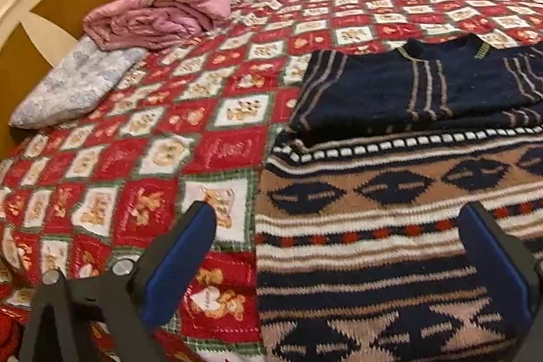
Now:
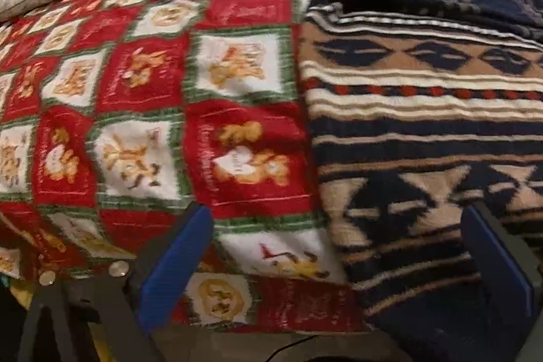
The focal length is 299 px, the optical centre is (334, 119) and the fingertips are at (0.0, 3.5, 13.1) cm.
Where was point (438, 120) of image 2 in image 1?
[378, 265]
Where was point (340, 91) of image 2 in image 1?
[285, 244]
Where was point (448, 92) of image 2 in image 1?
[395, 231]
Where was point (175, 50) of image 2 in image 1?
[168, 193]
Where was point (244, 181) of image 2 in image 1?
[210, 315]
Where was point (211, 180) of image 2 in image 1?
[189, 311]
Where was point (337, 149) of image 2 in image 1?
[275, 299]
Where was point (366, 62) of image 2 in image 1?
[314, 209]
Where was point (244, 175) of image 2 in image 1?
[211, 310]
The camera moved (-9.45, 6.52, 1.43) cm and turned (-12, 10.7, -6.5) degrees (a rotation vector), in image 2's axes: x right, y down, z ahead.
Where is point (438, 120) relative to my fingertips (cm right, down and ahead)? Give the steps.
Same point in image 1: (378, 265)
Lens distortion: significant, but it mostly cancels in the depth
Without the rotation = (378, 265) rotated by (12, -10.7, 6.5) degrees = (309, 194)
Parallax in x = 309 - 438 = -129 px
Pixels from centre = 309 - 334 = -25 px
Depth = (focal length * move right - pixels from centre * move ahead) / parallax = (299 * (-9.45) - (-25) * 1.43) / (-129) = (-2825.55 - (-35.75)) / (-129) = -2789.8 / (-129) = 21.6 cm
Right of the camera ~ 7.8 cm
Down from the camera ~ 0.1 cm
From the fingertips = (right, down, depth) - fingertips = (7.8, 0.1, 21.6) - (0.0, 3.5, 13.1) = (7.8, -3.4, 8.5) cm
Would closing now pinch that exact spot? no
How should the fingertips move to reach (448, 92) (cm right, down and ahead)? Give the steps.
Same point in image 1: (395, 231)
Lens distortion: small
Without the rotation = (395, 231) rotated by (12, -10.7, 6.5) degrees = (328, 165)
Parallax in x = 328 - 448 = -120 px
Pixels from centre = 328 - 334 = -6 px
Depth = (focal length * move right - pixels from centre * move ahead) / parallax = (299 * (-9.45) - (-6) * 1.43) / (-120) = (-2825.55 - (-8.58)) / (-120) = -2816.97 / (-120) = 23.5 cm
Right of the camera ~ 9.4 cm
Down from the camera ~ -2.2 cm
From the fingertips = (right, down, depth) - fingertips = (9.4, -2.2, 23.5) - (0.0, 3.5, 13.1) = (9.4, -5.7, 10.4) cm
Would closing now pinch that exact spot? no
